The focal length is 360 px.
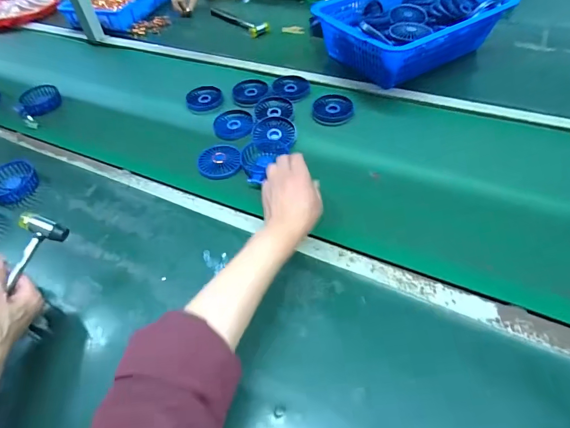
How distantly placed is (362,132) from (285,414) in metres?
0.528

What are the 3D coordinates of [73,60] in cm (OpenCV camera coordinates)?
(-59.3, -42.7, 98.9)

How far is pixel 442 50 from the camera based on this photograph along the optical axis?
2.640ft

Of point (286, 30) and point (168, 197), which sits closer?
point (168, 197)

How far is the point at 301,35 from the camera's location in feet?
3.309

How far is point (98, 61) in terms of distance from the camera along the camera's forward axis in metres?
0.975

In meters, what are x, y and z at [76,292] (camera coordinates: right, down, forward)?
(-0.309, 0.115, 0.524)

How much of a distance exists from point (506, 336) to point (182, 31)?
1.085 meters

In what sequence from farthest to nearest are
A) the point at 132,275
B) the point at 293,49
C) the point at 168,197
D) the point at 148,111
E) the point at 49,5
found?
the point at 49,5 → the point at 293,49 → the point at 148,111 → the point at 168,197 → the point at 132,275

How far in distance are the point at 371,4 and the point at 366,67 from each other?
23.2 cm

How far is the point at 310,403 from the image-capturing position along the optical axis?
435 millimetres

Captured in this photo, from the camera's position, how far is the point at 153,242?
1.903 ft

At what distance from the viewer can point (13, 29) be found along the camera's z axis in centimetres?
113.6

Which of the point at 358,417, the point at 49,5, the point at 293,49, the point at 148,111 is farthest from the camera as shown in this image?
the point at 49,5

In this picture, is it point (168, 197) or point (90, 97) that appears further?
point (90, 97)

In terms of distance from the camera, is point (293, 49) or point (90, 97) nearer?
point (90, 97)

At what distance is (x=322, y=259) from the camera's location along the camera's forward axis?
0.543m

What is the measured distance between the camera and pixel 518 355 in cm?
45.7

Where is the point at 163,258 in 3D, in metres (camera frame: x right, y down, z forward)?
(-0.191, 0.070, 0.559)

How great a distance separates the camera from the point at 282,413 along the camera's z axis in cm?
42.6

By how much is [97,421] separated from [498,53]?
1078 mm

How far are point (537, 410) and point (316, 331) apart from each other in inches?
10.09

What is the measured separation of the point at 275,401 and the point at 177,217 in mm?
331
